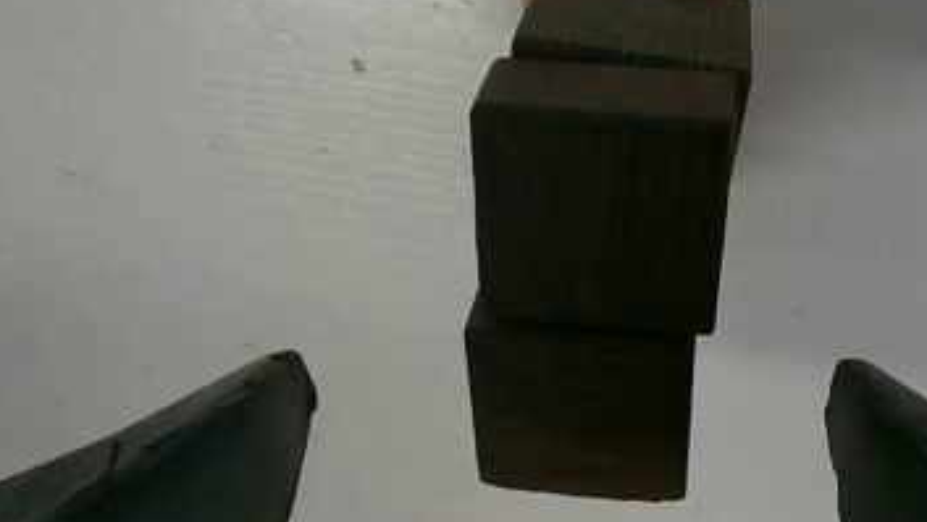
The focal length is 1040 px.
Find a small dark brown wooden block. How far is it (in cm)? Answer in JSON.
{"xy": [600, 161], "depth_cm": 11.7}
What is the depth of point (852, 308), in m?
0.233
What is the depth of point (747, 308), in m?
0.236
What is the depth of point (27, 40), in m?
0.216
